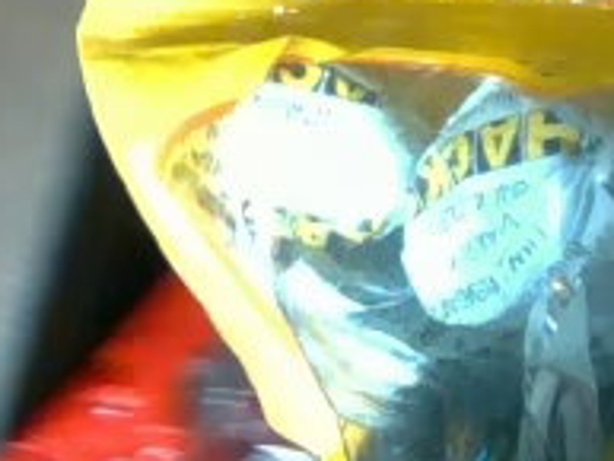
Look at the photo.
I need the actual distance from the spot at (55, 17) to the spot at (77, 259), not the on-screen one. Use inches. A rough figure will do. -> Around 4 in.
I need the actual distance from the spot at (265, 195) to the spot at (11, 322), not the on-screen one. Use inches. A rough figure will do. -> Around 9 in.
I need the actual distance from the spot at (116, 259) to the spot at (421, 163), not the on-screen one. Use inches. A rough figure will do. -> Around 6 in.
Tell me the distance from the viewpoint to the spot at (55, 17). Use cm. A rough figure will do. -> It's about 29 cm away.
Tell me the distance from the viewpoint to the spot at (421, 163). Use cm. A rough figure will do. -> Looks like 8 cm.
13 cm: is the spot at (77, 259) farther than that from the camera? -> Yes
